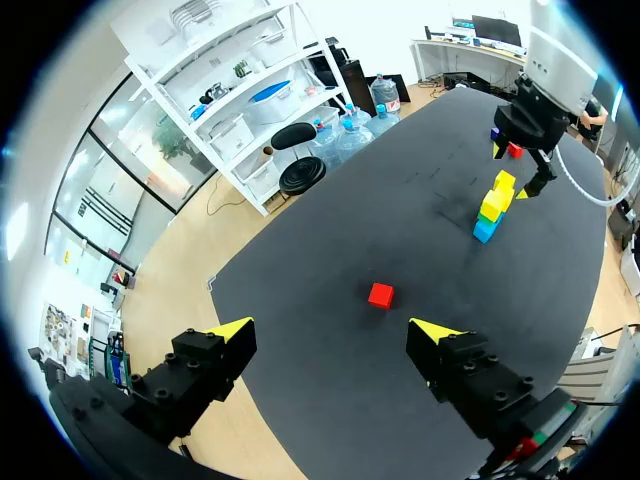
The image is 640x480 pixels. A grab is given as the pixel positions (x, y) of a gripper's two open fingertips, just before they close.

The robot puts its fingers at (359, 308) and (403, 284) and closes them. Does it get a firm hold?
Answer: Yes

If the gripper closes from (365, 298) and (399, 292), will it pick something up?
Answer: Yes

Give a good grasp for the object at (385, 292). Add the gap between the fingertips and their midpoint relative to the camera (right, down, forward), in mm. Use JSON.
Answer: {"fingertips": [[367, 295], [398, 302]], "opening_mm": 53, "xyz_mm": [83, 86, 318]}

